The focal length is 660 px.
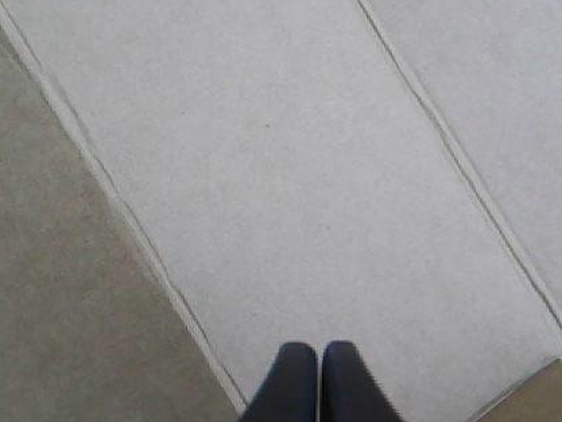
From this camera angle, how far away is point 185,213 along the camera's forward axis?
20.4 cm

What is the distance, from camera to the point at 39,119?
20.2cm

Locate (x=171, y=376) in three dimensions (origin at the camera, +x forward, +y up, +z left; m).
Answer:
(0.201, -0.050, 0.033)

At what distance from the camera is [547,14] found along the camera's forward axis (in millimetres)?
213

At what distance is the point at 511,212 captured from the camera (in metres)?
0.212

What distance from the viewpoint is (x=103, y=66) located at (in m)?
0.205

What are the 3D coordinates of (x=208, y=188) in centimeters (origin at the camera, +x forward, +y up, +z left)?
(20.5, 0.7, 2.2)

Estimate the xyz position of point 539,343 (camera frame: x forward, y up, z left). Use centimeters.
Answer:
(21.0, -4.2, -8.3)

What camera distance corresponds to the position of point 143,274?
20.1 cm

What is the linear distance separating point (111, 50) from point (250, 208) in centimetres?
6.4

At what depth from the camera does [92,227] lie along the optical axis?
0.201 metres

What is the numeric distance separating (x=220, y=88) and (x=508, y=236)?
0.103 m

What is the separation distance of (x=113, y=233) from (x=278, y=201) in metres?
0.050

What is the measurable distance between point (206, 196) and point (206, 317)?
37 mm

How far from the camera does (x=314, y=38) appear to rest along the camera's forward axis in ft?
0.697

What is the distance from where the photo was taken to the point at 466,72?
21.3 centimetres

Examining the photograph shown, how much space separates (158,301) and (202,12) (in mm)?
90

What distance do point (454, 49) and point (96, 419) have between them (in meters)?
0.160
